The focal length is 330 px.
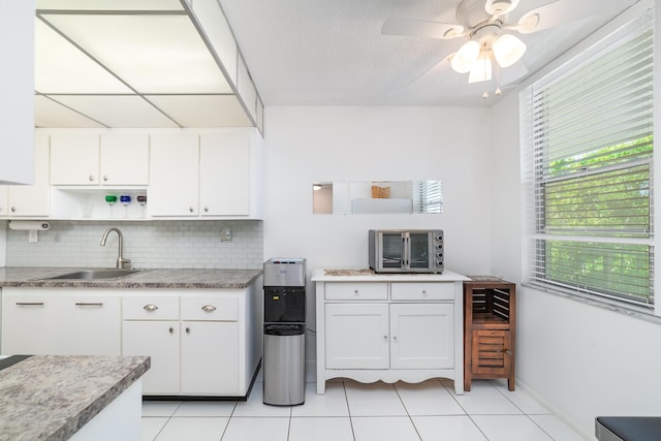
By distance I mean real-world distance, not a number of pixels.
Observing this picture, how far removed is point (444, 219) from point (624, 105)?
1.61 m

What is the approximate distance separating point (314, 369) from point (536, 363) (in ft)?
6.01

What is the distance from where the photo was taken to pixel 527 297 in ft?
8.66

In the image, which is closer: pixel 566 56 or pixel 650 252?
pixel 650 252

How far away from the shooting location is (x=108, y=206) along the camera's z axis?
10.3ft

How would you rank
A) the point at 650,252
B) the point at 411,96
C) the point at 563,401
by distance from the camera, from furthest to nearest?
the point at 411,96, the point at 563,401, the point at 650,252

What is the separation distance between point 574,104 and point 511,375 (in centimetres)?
208

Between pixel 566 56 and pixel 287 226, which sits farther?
pixel 287 226

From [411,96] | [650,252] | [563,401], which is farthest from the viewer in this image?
[411,96]

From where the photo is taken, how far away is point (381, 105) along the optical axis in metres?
3.22

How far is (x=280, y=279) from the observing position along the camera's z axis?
2.53m

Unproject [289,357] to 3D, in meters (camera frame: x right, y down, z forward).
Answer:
(-0.30, 1.02, 2.46)

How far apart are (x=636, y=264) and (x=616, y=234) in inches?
7.4

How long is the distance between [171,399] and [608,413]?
284 cm

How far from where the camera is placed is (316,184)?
3.23 m

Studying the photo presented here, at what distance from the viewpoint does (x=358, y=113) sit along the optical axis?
323 centimetres

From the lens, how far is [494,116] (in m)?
3.20

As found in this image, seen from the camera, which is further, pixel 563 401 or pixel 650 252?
pixel 563 401

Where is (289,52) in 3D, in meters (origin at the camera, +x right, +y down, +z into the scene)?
(-0.28, -1.14, 2.24)

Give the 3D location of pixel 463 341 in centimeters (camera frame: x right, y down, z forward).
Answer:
(106, 96, 264)

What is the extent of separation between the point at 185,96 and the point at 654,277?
9.49ft

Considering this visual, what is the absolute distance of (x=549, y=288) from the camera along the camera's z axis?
2422 mm

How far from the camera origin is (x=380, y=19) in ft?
6.21
